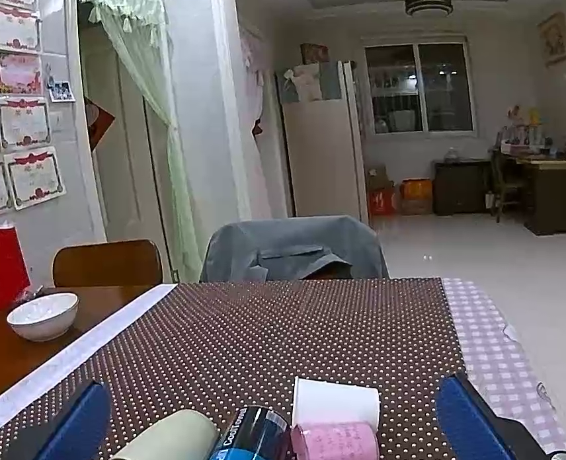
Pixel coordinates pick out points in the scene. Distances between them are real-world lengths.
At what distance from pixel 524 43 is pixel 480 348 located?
5100mm

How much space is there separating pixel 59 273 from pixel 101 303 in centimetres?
44.6

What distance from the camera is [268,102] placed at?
11.407 ft

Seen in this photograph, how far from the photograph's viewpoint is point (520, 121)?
14.077 ft

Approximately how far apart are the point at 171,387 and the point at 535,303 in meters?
2.246

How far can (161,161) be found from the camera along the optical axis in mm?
2501

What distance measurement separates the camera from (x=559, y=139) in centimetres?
368.7

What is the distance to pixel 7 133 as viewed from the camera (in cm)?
119.8

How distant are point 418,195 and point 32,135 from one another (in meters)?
4.178

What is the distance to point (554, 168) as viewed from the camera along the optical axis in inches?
123.14

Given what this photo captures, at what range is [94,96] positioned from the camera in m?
2.347

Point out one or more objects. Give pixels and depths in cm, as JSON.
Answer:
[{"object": "distant desk", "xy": [559, 197], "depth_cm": 316.0}]

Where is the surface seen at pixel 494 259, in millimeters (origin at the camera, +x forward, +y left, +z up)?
(2850, -1631, -198)

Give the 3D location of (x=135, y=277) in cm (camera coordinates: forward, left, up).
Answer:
(114.2, 43.2, -13.4)

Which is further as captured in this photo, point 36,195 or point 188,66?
point 188,66

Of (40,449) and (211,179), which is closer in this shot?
(40,449)

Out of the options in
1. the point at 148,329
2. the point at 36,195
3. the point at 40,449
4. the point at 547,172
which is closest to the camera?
the point at 40,449

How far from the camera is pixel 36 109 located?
1342 mm
